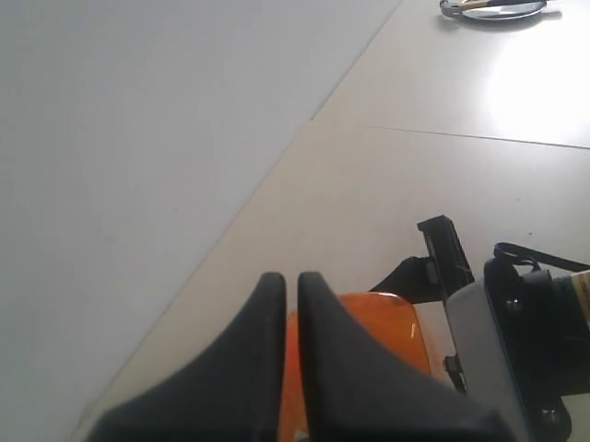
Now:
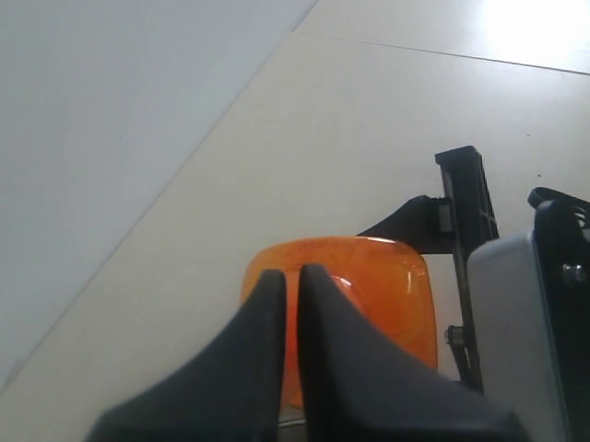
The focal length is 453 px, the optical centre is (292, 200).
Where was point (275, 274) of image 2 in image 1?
on the gripper
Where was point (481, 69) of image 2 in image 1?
[474, 146]
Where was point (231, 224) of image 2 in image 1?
hidden
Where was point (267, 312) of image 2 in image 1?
on the gripper
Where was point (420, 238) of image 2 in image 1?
[415, 288]
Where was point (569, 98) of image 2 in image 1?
[552, 167]
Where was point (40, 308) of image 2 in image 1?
[120, 369]
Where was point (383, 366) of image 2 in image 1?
on the gripper
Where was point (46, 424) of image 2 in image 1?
out of view
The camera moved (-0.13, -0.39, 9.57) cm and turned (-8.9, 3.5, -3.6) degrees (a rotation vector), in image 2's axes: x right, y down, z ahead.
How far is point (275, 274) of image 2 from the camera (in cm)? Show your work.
Same point in image 1: it moves with the camera, so can't triangulate
Estimated depth: about 11.3 cm
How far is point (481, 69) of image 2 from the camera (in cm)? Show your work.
Same point in image 1: (474, 146)
Lens distortion: small
Corrected for the turn = (474, 146) rotated by (8.9, -3.5, 3.6) degrees = (453, 86)
Shift in x = 453 - 481 = -28 px
Pixels from centre = 453 - 292 = 161 px
Depth = (focal length * move right - pixels from centre * move ahead) / shift = (453 * (-0.13) - 161 * 9.57) / (-28) = (-58.89 - 1540.77) / (-28) = -1599.66 / (-28) = 57.1 cm
